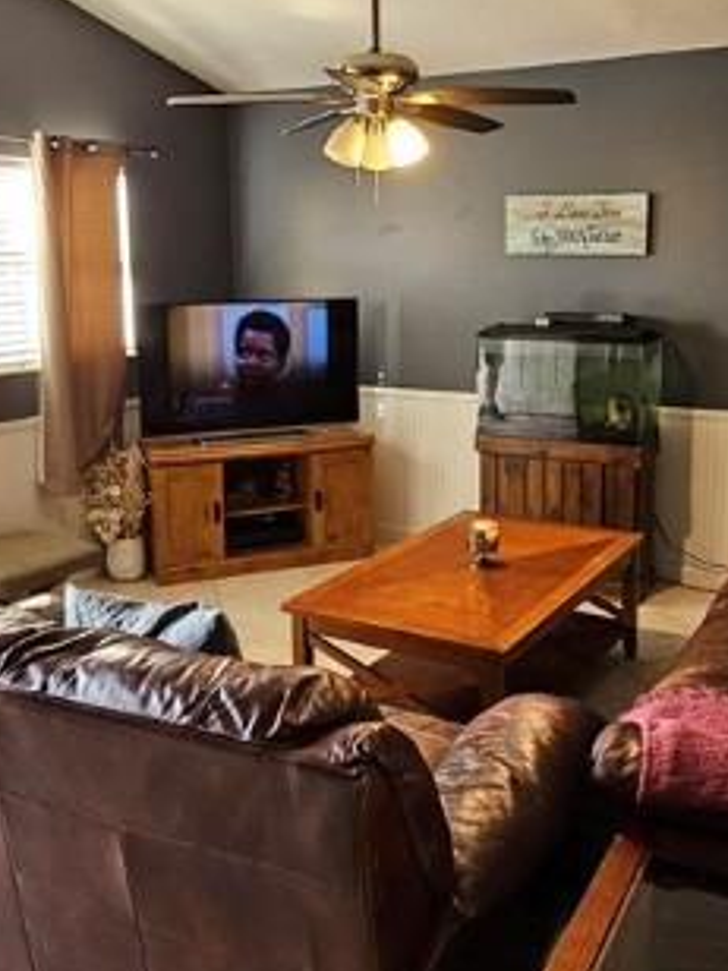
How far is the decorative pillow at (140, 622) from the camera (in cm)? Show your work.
Opposite edges: (60, 603), (236, 633)
Actual size ~ 34.8 cm
Size in pixels = sqrt((236 - 60)**2 + (633 - 603)**2) = 179 px
Focal length ~ 1010 px
Depth = focal length * actual size / size in pixels = 1010 * 34.8 / 179 = 196.4 cm
